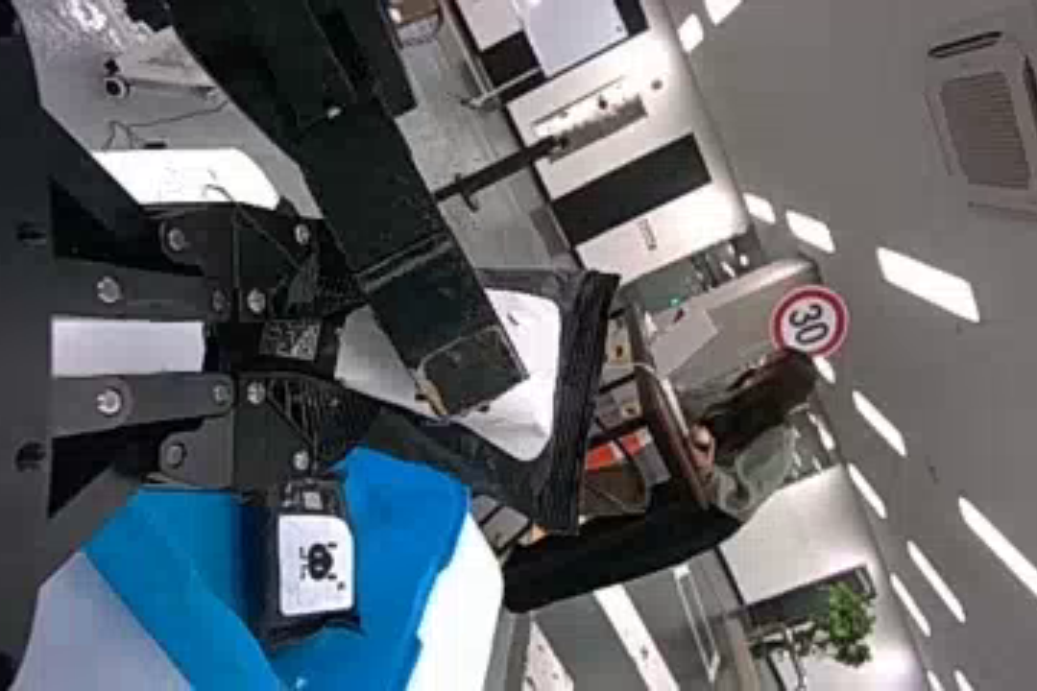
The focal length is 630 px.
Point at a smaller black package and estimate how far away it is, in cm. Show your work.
Position in the image: (303, 551)
Edge pixels: (255, 565), (353, 561)
Apparent size = √((353 − 255)² + (565 − 561)²) = 98 px
Actual size ≈ 6.7 cm
Depth = focal length × actual size ÷ apparent size = 630 × 6.7 ÷ 98 = 43.1 cm
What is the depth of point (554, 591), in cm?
190.1
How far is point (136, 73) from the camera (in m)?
1.75
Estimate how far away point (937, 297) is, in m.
3.95
